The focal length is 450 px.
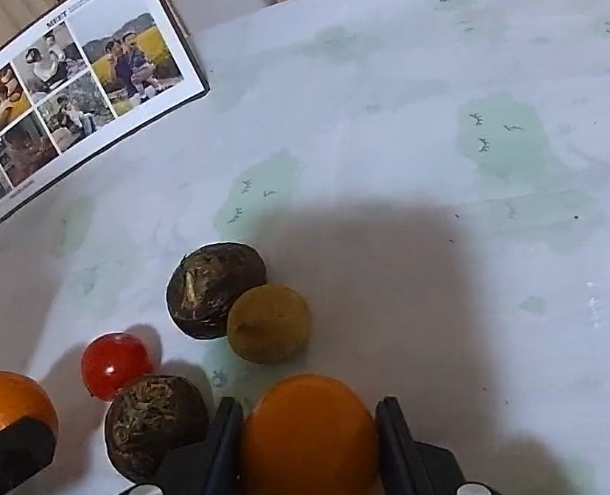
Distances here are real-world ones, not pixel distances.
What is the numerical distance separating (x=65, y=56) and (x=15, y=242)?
16.7cm

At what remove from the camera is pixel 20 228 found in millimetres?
343

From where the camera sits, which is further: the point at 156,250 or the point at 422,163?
the point at 156,250

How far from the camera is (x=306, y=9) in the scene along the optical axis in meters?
0.38

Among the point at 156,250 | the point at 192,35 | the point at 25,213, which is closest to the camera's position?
the point at 156,250

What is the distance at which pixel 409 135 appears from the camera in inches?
8.53

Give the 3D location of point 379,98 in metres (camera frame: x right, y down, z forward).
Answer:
(0.042, -0.087, 0.252)

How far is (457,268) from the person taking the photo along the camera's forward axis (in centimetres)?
15.3

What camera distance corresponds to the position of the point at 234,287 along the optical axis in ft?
0.53

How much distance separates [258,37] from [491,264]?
0.34 meters

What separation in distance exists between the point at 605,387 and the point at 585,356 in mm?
12

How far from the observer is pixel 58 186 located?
14.40 inches

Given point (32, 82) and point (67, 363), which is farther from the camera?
point (32, 82)

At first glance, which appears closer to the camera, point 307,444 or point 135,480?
point 307,444

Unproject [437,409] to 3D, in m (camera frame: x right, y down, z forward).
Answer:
(0.038, 0.046, 0.121)

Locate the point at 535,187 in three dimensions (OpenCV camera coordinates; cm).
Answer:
(9.2, -2.6, 16.4)

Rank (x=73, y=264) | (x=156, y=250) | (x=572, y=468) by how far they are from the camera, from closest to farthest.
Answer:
(x=572, y=468) < (x=156, y=250) < (x=73, y=264)

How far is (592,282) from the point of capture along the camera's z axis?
12.8 centimetres

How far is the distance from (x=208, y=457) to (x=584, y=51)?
0.29m

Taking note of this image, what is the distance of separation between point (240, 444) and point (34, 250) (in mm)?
275

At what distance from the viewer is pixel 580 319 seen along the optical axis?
121mm

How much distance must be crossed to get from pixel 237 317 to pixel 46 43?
34.2 centimetres

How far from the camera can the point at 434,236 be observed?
16.7 cm
